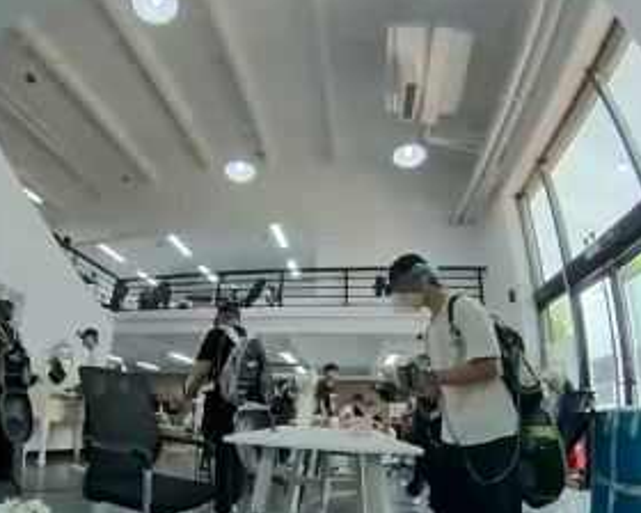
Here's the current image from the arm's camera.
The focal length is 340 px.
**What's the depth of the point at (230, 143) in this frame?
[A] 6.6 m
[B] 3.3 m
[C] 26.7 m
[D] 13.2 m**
A

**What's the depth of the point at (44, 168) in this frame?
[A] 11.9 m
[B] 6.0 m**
B

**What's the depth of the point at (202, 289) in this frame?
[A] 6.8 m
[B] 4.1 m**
A

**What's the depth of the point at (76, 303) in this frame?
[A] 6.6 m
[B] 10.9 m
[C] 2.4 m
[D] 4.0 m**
D

